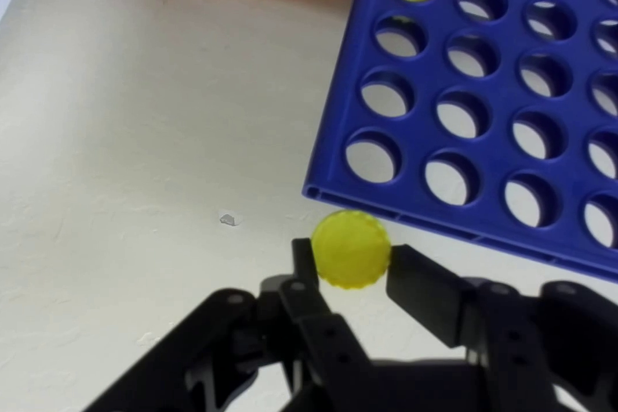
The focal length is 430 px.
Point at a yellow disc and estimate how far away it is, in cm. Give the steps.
Location: (351, 246)
Edge pixels: (343, 210), (360, 288)
Span in pixels = sqrt((360 - 343)^2 + (288 - 210)^2) = 80 px
Real span ≈ 3.0 cm
Depth = focal length * real span / span in pixels = 430 * 3.0 / 80 = 16.1 cm
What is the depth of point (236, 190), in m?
0.36
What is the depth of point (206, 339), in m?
0.10
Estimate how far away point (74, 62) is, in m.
0.38
